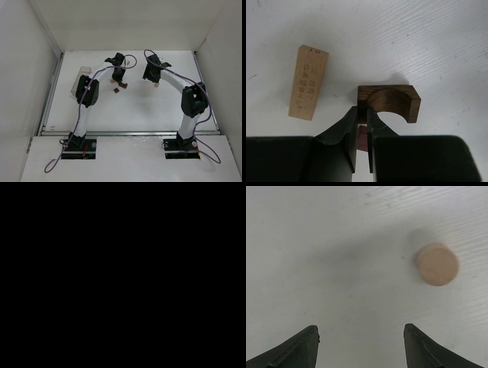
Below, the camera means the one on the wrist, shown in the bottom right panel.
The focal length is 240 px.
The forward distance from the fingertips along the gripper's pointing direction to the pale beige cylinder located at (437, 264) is 0.050 metres.
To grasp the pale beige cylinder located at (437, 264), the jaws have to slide right.
